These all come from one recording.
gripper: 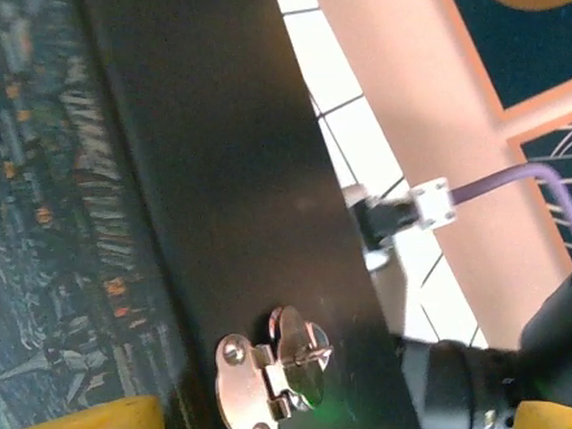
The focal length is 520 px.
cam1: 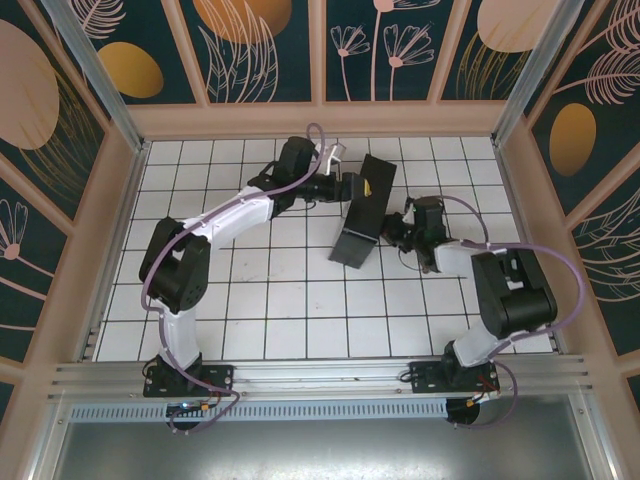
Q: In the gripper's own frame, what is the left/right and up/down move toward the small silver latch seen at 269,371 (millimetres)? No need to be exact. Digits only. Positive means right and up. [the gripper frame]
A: [-14, +1]
